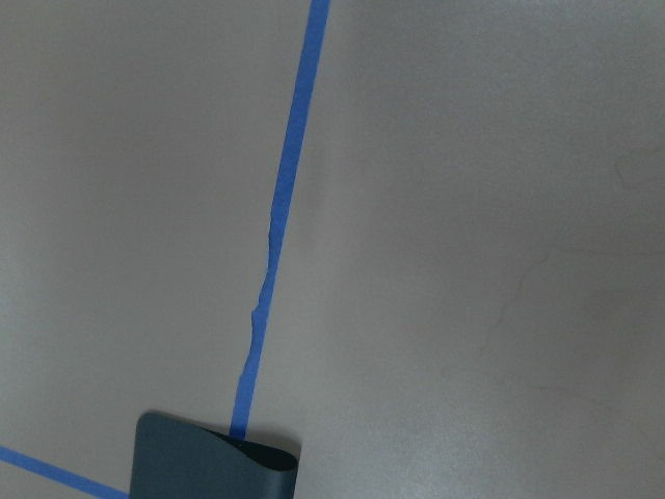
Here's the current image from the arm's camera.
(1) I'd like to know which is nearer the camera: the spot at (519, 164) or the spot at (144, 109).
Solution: spot at (519, 164)
